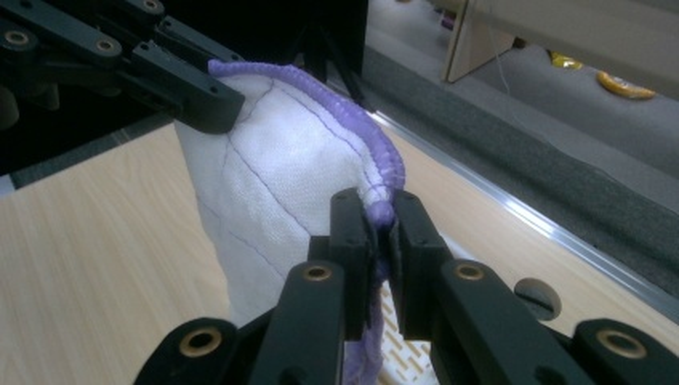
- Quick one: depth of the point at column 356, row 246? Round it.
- About 7 centimeters.
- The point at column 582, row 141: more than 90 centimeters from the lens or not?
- yes
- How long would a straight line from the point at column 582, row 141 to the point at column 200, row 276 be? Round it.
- About 163 centimeters.
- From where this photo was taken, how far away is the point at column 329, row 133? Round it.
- It's roughly 12 centimeters from the lens.
